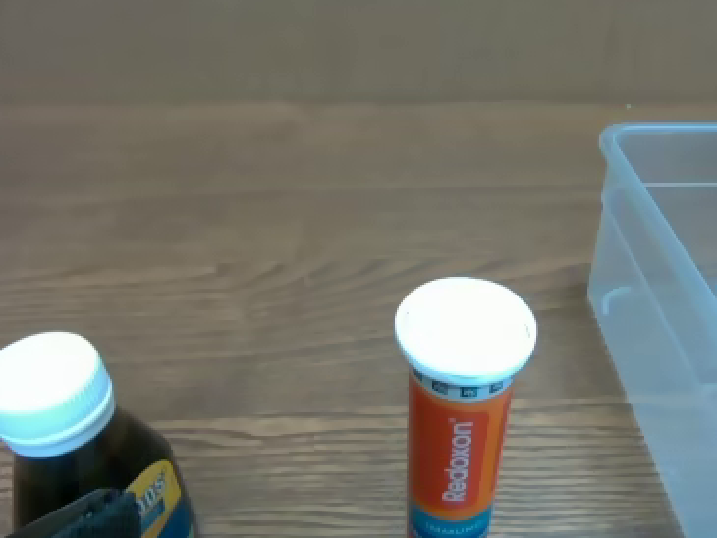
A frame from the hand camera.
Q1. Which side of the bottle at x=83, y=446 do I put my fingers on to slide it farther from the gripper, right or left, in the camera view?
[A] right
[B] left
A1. A

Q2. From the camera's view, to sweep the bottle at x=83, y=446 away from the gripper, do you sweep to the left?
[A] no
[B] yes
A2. B

